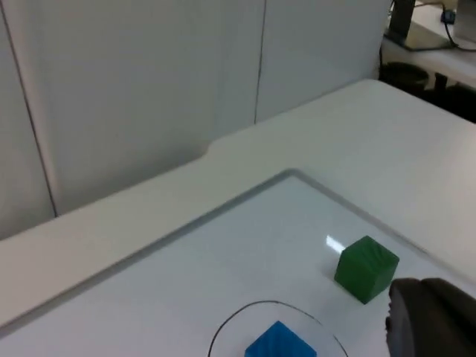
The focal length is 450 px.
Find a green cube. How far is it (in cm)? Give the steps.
Pixel: (366, 270)
Endpoints: (348, 290), (382, 246)
Span in pixels = sqrt((382 - 348)**2 + (290 - 246)**2) = 56 px
Actual span ~ 6.8 cm
Distance from the camera = focal length * actual span / span in pixels = 450 * 6.8 / 56 = 54.6 cm
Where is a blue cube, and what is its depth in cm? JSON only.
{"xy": [280, 344], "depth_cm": 43.7}
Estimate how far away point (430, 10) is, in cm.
144.3
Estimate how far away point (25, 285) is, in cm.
54.4
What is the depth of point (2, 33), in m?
0.483
